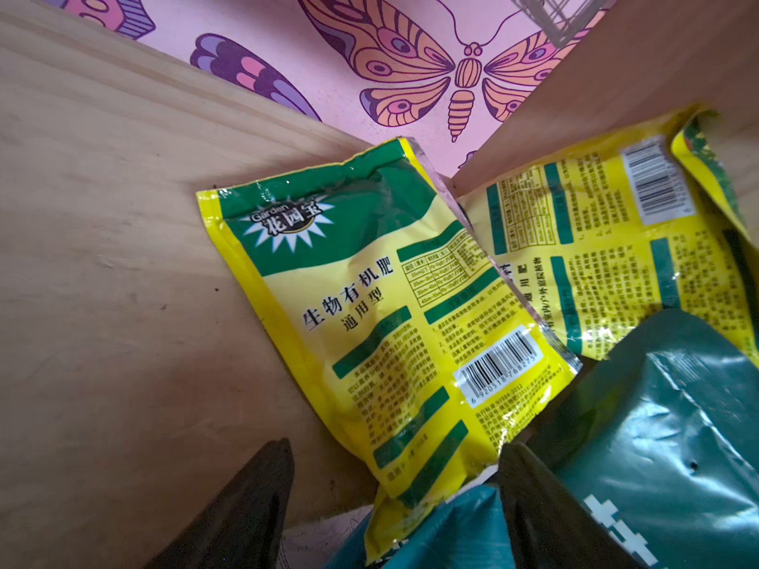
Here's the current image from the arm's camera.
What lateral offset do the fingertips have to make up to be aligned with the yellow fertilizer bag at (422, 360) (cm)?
The side-to-side move that centers the gripper on the yellow fertilizer bag at (422, 360) is 0.9 centimeters to the right.
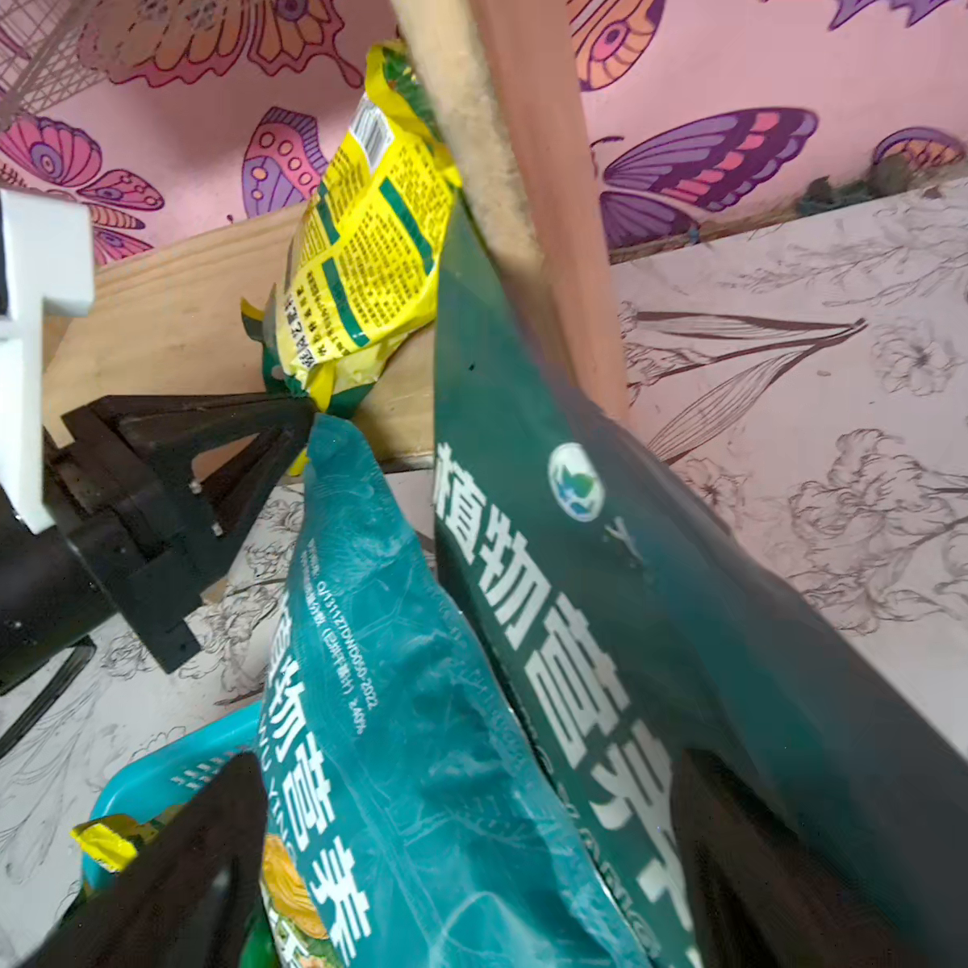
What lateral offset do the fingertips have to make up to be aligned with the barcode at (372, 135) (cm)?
The side-to-side move that centers the gripper on the barcode at (372, 135) is 4.1 centimeters to the left.
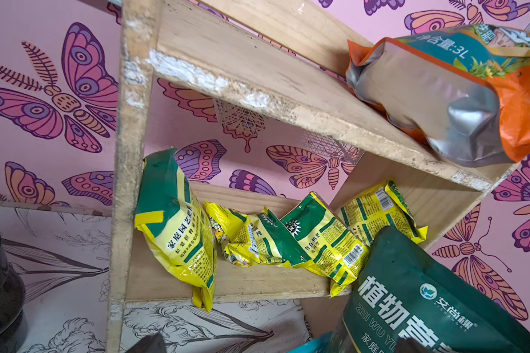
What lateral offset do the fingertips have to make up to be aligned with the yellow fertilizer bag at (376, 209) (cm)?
The side-to-side move that centers the gripper on the yellow fertilizer bag at (376, 209) is 15.9 centimeters to the right.
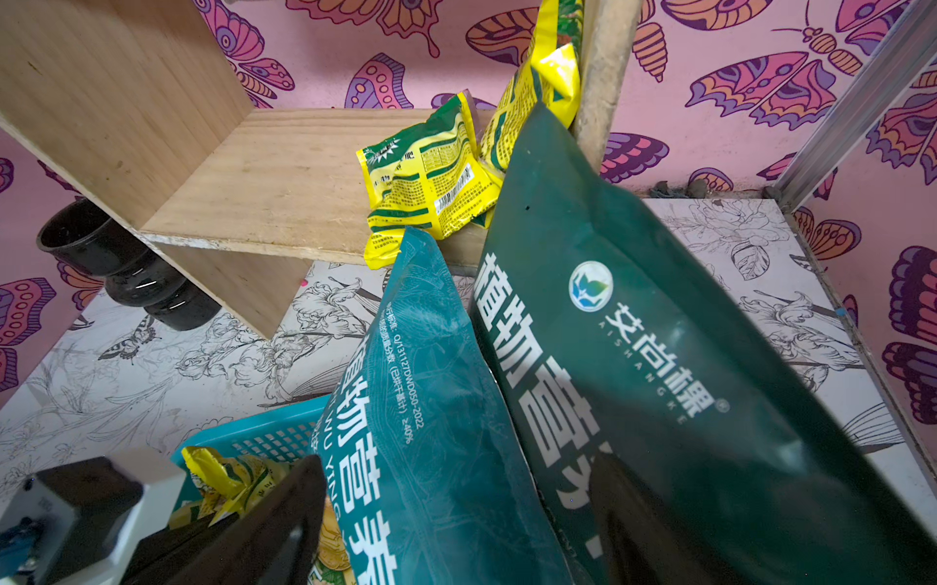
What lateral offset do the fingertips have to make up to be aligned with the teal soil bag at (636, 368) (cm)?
The side-to-side move that centers the gripper on the teal soil bag at (636, 368) is 6.1 centimeters to the right.
